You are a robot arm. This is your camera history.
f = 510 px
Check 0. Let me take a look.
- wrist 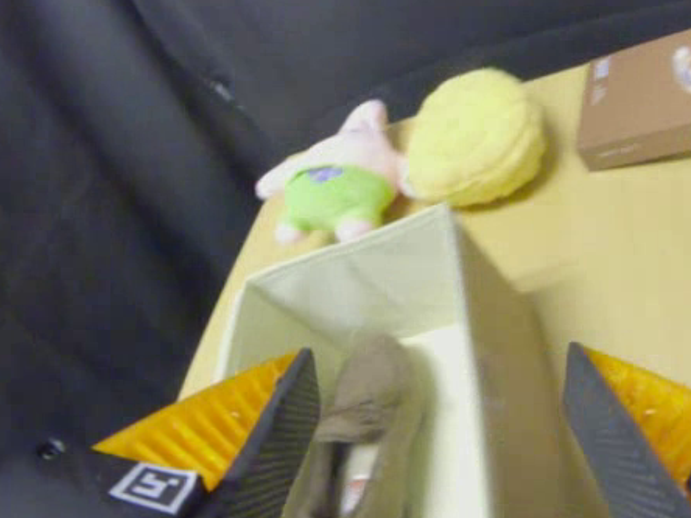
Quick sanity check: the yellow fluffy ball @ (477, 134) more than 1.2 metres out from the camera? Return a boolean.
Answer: false
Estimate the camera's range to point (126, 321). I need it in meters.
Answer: approx. 0.981 metres
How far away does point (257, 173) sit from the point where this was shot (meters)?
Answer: approx. 1.167 metres
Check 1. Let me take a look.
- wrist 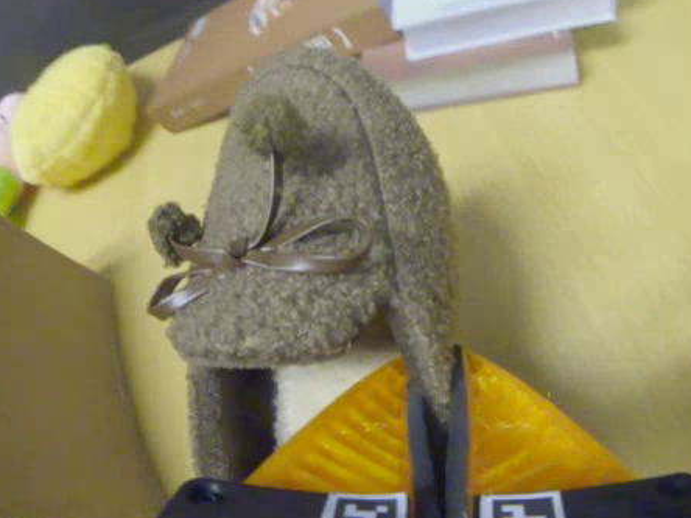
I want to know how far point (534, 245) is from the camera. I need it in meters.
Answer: approx. 0.291 metres
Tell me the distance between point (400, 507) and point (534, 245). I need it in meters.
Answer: approx. 0.245 metres
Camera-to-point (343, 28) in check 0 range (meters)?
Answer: approx. 0.834 metres
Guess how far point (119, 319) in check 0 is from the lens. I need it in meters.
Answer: approx. 0.967 metres
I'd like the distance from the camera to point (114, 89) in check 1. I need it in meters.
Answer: approx. 0.482 metres
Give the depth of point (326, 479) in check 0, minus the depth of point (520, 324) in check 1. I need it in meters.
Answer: 0.134 metres
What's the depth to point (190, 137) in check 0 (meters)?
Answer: approx. 1.014 metres
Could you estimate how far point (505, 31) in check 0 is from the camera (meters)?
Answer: approx. 0.742 metres
